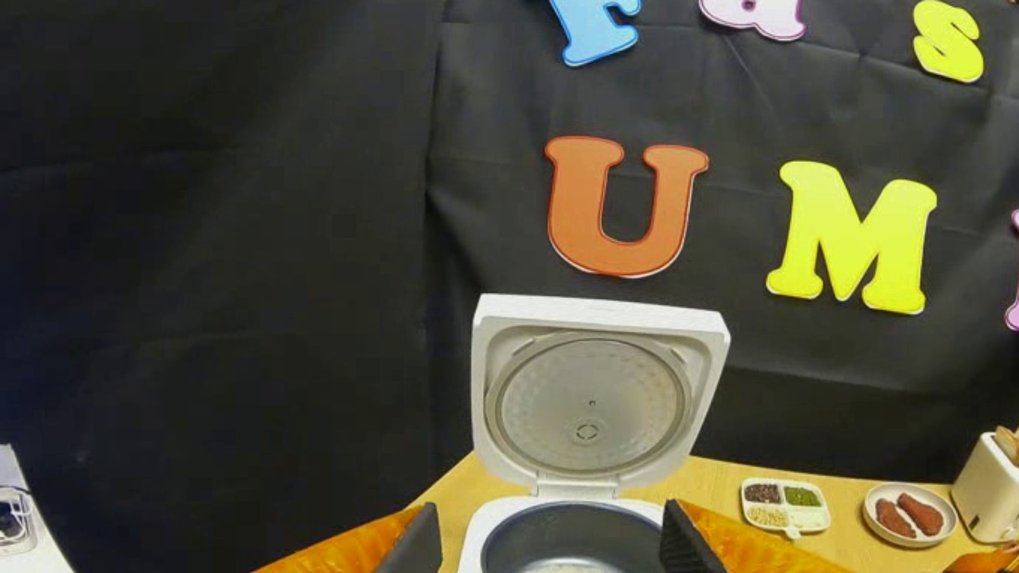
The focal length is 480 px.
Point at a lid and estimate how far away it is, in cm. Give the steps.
Location: (594, 370)
Edges: (470, 388), (707, 405)
Size in pixels = √((707 - 470)² + (405 - 388)²) = 238 px
Actual size ≈ 22.1 cm
Depth = focal length · actual size / size in pixels = 480 · 22.1 / 238 = 44.6 cm
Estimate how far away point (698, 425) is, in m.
0.437
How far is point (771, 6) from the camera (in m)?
0.734
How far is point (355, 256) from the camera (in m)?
0.808
